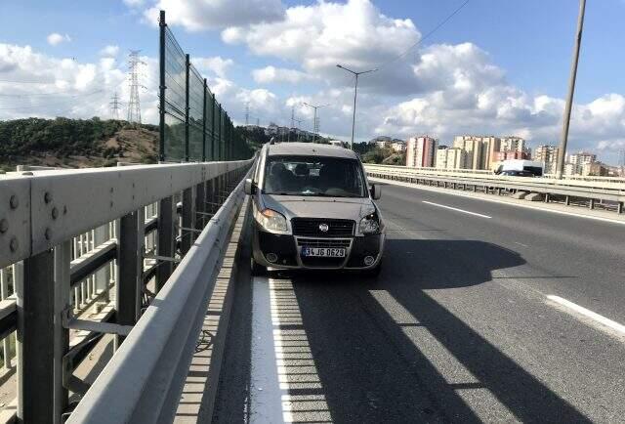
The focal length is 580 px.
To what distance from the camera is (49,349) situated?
8.02 feet

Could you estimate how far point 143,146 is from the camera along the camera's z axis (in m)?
14.1

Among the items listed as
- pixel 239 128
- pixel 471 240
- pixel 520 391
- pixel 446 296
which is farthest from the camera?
pixel 239 128

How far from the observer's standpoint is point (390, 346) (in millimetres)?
4859

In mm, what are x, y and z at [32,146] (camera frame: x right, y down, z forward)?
(-7410, -1746, 15367)

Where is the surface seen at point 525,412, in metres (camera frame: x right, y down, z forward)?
(1.35, 1.27, 3.67)

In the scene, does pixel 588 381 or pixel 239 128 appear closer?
pixel 588 381

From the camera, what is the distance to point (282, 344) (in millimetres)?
4871

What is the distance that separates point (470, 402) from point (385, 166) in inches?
1986

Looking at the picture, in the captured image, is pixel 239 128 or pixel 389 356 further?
pixel 239 128

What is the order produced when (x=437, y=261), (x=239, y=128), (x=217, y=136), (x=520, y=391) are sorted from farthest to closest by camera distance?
(x=239, y=128) → (x=217, y=136) → (x=437, y=261) → (x=520, y=391)

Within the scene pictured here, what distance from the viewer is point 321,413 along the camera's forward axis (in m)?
3.59

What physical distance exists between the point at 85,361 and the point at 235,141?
26209 millimetres

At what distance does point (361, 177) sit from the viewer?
8.64 meters

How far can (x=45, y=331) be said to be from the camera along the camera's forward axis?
243 centimetres

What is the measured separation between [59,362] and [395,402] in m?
2.14

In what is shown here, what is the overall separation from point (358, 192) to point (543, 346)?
391 cm

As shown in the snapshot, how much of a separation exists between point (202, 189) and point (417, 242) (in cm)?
406

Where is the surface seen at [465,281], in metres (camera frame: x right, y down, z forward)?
(1.98, 0.90, 7.51)

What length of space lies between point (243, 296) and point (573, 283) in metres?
4.23

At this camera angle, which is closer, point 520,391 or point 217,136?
point 520,391

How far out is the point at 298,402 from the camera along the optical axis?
3.73 m

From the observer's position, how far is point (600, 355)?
4770mm
